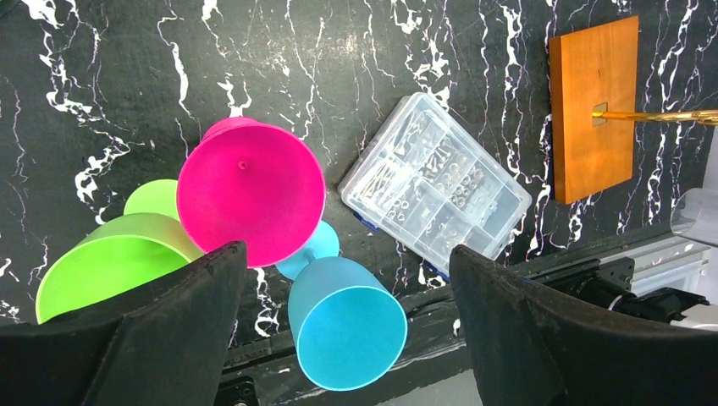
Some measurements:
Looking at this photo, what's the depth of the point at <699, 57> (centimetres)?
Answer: Approximately 51.9 cm.
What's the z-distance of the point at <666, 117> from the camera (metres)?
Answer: It's 0.397 m away.
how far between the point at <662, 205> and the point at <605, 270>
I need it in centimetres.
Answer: Straight line: 14.2 cm.
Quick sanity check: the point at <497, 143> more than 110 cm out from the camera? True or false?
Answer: false
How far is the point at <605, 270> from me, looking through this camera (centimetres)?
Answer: Looks like 57.6 cm.
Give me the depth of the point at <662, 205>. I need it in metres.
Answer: 0.584 m from the camera.
